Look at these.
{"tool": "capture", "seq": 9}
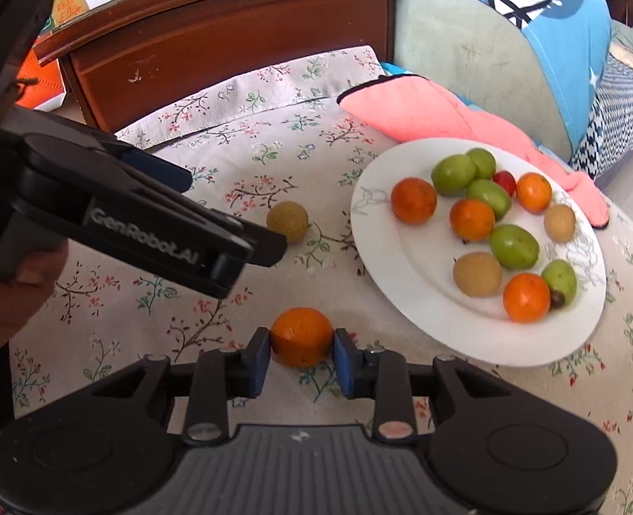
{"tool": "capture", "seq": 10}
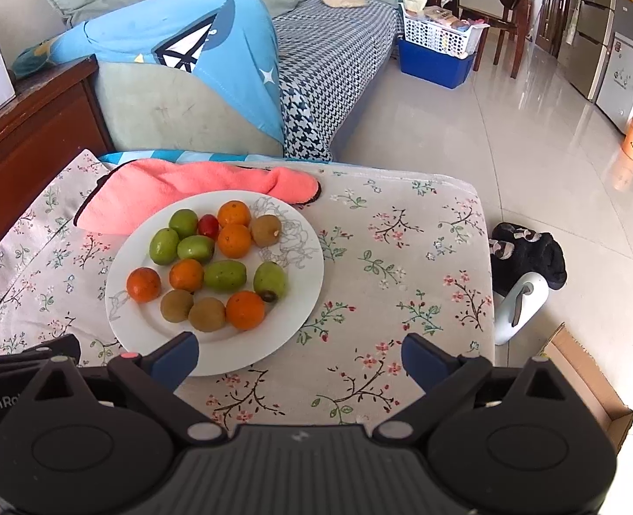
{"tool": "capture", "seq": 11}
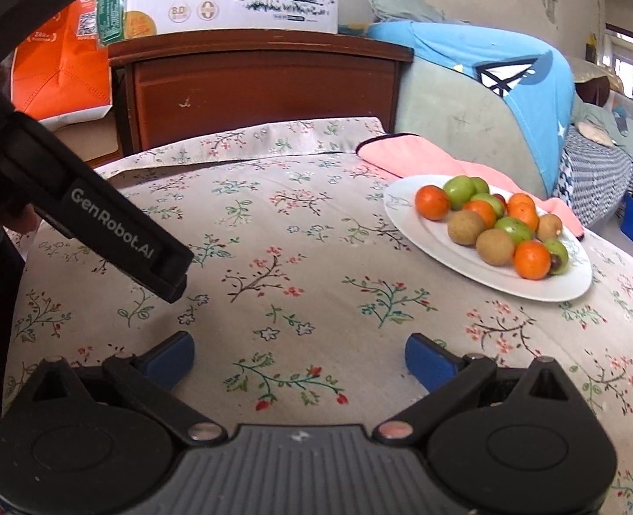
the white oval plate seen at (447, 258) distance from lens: 20.3cm.
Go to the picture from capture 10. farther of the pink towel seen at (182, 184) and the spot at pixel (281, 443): The pink towel seen at (182, 184).
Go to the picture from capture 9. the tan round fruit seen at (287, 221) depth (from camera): 20.7cm.
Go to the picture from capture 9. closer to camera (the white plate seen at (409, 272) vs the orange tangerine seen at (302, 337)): The orange tangerine.
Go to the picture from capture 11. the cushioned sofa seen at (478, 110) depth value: 42.5cm.
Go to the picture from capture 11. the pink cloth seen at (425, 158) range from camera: 36.9cm.
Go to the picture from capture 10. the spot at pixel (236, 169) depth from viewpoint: 37.1cm.
